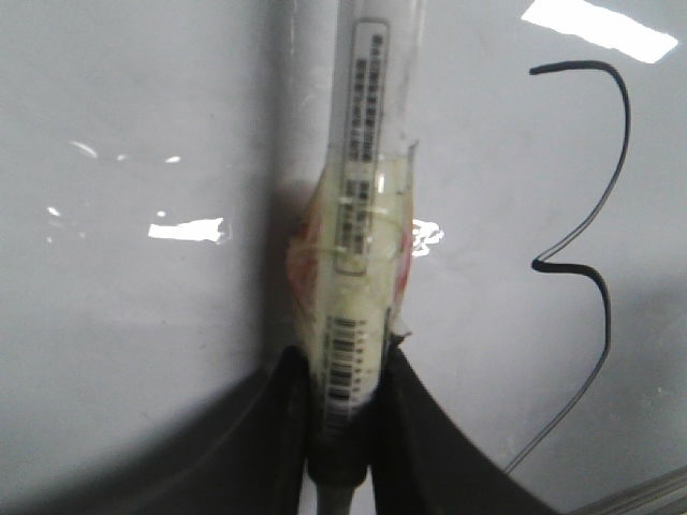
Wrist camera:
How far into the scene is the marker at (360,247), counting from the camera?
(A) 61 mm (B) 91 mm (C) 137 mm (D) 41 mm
B
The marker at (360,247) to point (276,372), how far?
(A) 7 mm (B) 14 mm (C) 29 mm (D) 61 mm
C
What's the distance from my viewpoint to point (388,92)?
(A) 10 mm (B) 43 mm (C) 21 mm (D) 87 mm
D
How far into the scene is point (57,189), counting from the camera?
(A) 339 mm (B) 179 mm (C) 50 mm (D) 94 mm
D
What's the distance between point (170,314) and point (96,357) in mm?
15 mm
